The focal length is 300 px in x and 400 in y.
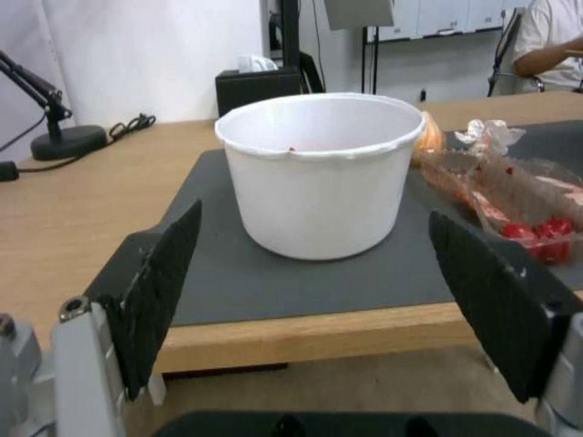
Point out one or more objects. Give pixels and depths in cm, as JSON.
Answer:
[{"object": "white bowl", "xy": [322, 172], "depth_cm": 26.1}]

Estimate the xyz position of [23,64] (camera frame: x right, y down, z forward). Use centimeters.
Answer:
(-65.4, -28.7, 72.2)

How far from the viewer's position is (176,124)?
81.5cm

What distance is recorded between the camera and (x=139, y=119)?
78.7 cm

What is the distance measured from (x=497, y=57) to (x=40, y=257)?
95.16 inches

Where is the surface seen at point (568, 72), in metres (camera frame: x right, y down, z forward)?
(1.362, -0.543, 1.442)

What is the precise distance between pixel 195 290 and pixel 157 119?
663 mm

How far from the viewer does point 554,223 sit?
0.932 feet

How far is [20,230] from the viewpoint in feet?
1.357

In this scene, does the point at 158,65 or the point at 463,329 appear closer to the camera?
the point at 463,329

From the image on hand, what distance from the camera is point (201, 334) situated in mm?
254

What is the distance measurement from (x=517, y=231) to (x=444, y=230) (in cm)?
22.7

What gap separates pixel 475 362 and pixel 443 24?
2398mm

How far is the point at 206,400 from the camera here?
3.685ft

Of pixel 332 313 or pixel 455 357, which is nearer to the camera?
pixel 332 313

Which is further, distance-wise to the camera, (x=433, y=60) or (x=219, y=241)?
(x=433, y=60)

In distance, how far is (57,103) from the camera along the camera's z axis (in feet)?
2.120

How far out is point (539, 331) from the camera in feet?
0.244
